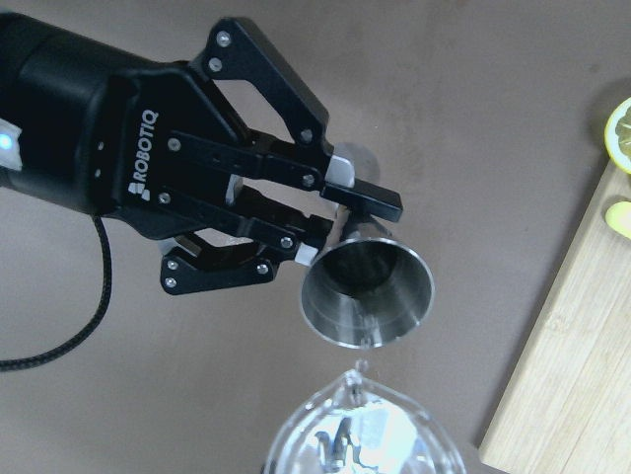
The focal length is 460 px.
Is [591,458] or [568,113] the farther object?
[591,458]

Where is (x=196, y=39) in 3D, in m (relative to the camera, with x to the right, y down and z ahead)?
(-0.105, -0.171, 0.398)

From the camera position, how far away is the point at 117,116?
0.186 meters

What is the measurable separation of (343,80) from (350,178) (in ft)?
0.685

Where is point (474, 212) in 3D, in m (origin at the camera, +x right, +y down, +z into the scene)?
(0.131, -0.019, 0.377)

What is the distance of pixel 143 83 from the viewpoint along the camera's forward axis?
0.603 ft

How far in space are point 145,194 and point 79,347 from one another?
1.196 ft

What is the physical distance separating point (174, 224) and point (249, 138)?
0.175 ft

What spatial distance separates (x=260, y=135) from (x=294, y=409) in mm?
326

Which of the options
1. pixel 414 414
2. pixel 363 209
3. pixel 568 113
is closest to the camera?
pixel 363 209

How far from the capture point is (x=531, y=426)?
38.5cm

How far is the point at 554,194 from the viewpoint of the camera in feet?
1.186

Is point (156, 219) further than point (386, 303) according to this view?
Yes

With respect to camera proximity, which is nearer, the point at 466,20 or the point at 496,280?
the point at 466,20

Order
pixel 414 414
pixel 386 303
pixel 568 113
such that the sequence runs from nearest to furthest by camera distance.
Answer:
pixel 386 303 → pixel 568 113 → pixel 414 414

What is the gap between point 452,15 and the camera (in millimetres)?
352

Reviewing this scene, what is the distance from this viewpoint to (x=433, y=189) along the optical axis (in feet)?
1.249

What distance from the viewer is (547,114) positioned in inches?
13.84

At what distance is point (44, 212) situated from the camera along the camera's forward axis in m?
0.466

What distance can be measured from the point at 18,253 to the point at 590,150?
1.806 feet

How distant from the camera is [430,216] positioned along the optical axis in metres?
0.385

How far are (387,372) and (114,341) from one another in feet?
0.932

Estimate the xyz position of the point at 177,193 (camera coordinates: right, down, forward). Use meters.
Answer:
(-0.061, -0.019, 0.201)
